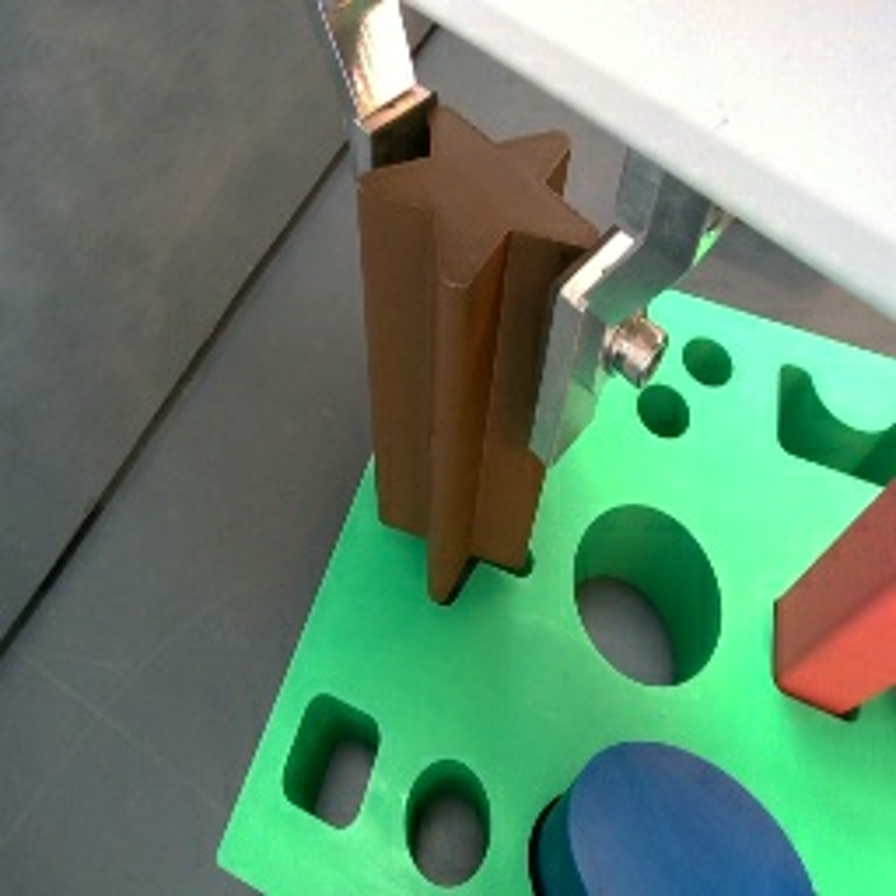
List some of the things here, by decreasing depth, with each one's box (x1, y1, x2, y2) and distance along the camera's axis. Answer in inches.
green board with holes: [220, 294, 896, 896], 8.7 in
red block: [774, 483, 896, 714], 6.1 in
blue cylinder: [532, 742, 812, 896], 4.8 in

